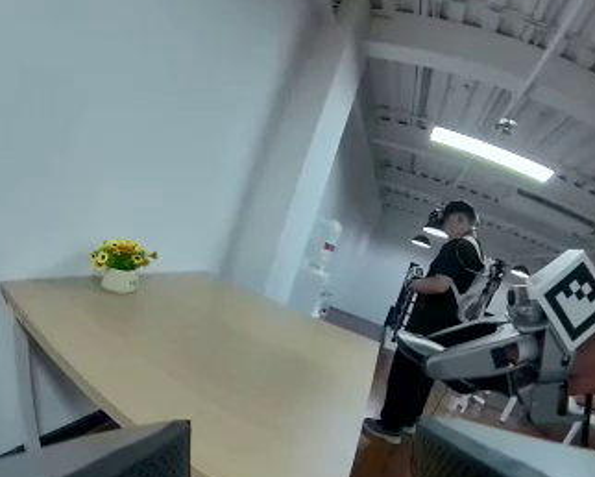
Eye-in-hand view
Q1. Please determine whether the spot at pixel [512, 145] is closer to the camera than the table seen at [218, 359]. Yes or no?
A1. No.

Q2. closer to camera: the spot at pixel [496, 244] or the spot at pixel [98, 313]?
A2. spot at pixel [98, 313]

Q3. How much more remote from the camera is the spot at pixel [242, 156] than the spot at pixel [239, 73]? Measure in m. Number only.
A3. 0.25

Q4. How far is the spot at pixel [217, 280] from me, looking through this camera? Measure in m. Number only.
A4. 1.39

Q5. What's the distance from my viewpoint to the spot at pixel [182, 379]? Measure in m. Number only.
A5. 0.50

